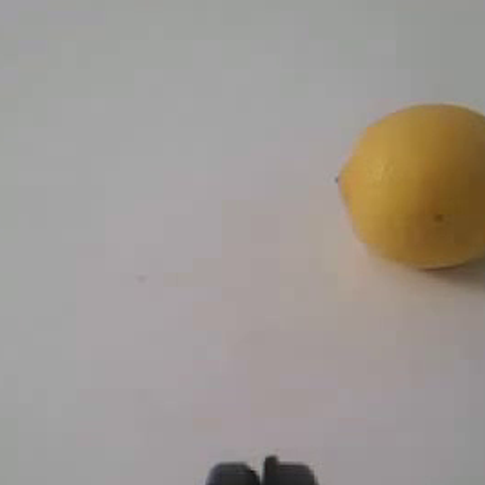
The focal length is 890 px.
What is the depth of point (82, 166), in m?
0.375
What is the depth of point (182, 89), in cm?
41.5
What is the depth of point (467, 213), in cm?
28.7
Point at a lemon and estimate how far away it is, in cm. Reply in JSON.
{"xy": [435, 184], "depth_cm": 28.1}
